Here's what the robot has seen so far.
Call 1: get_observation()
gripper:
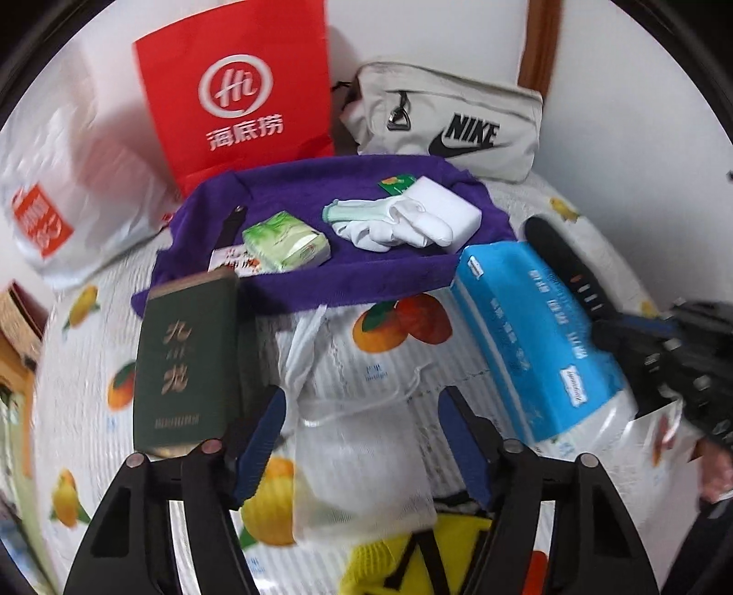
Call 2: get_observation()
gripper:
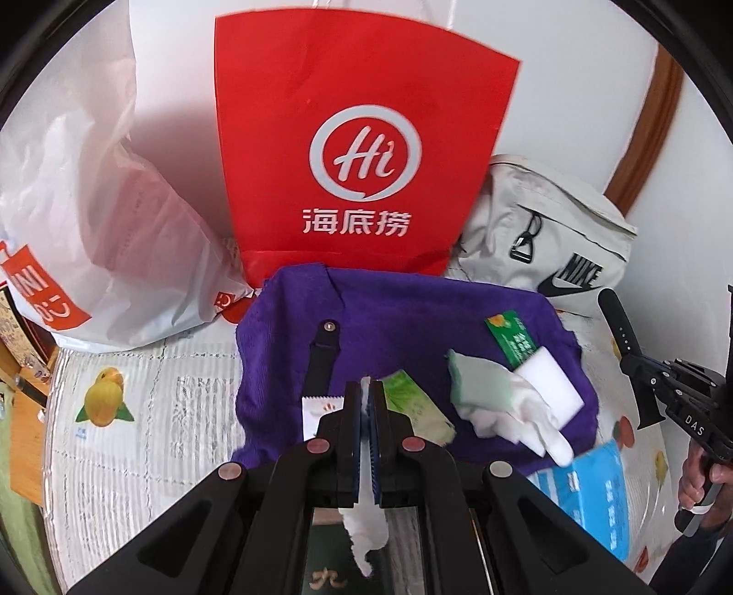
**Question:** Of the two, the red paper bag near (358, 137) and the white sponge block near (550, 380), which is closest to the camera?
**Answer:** The red paper bag

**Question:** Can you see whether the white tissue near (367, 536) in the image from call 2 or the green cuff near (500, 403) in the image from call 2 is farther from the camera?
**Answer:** The green cuff

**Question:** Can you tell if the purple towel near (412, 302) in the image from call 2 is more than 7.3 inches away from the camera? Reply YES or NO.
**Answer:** YES

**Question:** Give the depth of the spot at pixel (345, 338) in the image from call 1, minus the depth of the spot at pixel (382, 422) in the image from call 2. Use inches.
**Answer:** 5.2 inches

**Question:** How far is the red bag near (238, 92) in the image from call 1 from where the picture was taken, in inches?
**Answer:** 8.7 inches

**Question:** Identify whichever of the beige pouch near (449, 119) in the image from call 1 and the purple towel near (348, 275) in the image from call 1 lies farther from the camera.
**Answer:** The beige pouch

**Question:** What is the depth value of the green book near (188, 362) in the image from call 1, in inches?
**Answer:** 5.4 inches

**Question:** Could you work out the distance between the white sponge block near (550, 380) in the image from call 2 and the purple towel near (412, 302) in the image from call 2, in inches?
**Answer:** 6.7 inches

